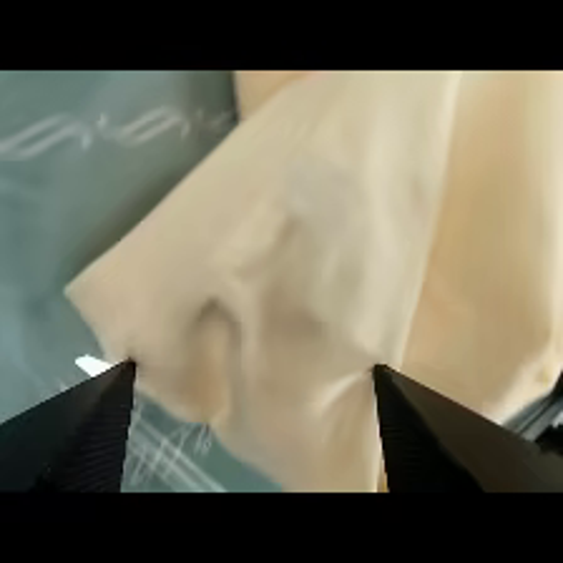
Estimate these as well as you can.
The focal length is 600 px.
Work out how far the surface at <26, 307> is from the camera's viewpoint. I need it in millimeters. 178 millimeters.
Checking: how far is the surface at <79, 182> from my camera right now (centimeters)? 17.7 centimeters.
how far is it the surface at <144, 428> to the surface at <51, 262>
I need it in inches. 3.1 inches.
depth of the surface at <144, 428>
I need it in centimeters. 22.5 centimeters.
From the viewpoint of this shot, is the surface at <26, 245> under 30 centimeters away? Yep.
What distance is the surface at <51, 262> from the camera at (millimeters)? 179 millimeters.
